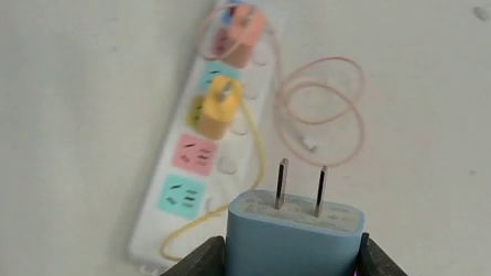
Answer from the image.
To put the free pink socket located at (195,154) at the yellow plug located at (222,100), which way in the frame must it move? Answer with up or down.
up
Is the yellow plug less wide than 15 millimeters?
no
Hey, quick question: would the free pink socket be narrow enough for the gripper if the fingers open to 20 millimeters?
no
